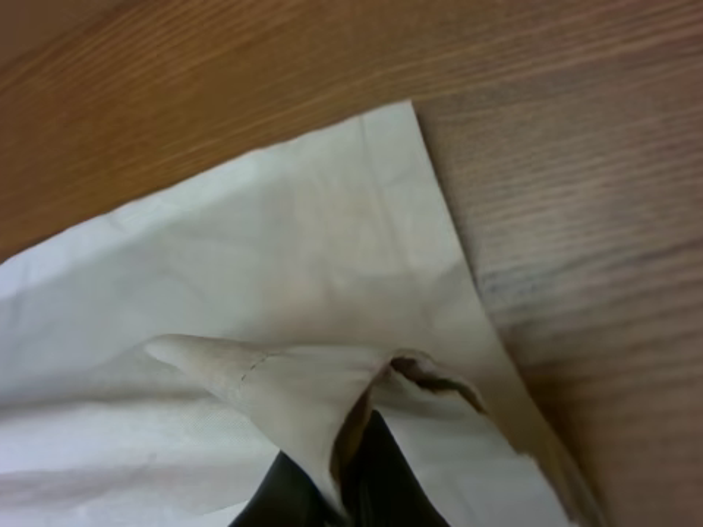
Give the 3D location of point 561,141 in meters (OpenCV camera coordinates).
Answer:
(0.103, -0.060, 0.234)

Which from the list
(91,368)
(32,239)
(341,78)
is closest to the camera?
(341,78)

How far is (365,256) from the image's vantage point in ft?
0.853

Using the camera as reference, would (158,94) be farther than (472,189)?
Yes

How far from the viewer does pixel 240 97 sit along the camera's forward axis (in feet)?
0.998

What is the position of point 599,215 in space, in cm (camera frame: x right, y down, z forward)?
(11.6, -2.2, 22.4)

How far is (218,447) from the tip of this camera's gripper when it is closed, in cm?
19.1

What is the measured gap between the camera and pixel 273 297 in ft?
0.906

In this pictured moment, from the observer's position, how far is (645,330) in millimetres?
212

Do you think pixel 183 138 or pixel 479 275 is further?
pixel 183 138

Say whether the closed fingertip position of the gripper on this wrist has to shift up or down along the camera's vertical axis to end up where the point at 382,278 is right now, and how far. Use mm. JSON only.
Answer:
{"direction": "up", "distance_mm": 26}

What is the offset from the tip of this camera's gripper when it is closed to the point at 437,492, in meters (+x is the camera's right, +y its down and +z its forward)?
(0.043, 0.073, 0.128)

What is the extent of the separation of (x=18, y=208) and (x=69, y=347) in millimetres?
129

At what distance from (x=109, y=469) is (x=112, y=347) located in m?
0.076

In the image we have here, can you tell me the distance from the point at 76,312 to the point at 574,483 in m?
0.319

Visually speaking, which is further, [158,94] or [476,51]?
[158,94]

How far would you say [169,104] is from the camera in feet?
1.065

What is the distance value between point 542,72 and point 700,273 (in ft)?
0.392

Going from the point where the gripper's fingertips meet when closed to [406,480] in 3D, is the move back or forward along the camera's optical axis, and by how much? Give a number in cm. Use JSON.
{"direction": "back", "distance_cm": 3.1}

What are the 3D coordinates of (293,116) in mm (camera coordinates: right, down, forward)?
(-35, -90, 289)

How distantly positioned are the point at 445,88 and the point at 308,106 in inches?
3.24

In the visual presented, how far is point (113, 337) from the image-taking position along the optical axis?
311 millimetres

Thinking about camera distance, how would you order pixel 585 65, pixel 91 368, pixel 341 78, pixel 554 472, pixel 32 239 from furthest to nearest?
pixel 32 239 → pixel 91 368 → pixel 341 78 → pixel 585 65 → pixel 554 472

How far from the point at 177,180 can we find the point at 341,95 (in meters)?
0.123

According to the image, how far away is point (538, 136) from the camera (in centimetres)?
23.8

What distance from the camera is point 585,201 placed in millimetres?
227

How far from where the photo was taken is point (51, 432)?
0.966 feet
